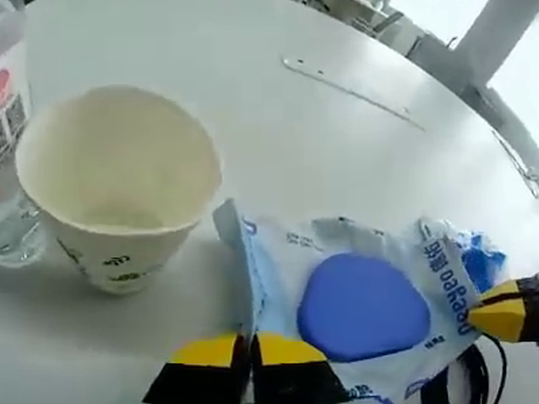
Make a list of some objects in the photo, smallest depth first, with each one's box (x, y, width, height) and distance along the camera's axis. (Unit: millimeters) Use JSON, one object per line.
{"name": "blue plastic wrapper", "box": [456, 233, 50, 61], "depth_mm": 243}
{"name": "white chair", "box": [352, 11, 53, 28], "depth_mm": 2092}

